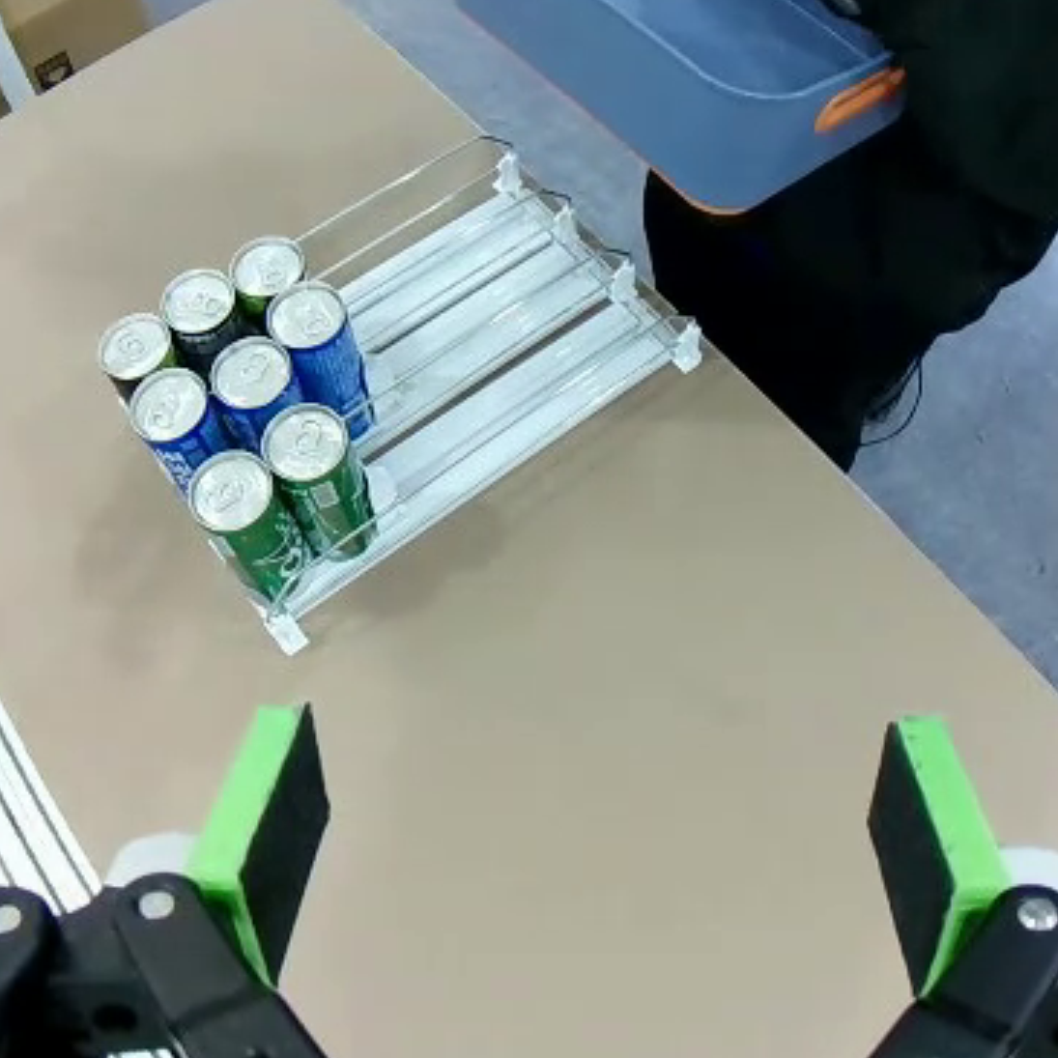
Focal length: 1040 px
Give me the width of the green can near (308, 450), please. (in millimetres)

51 millimetres

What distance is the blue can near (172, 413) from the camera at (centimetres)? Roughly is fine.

61 centimetres

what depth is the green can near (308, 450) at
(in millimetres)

601 millimetres

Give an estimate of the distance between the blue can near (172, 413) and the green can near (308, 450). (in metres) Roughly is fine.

0.09 metres

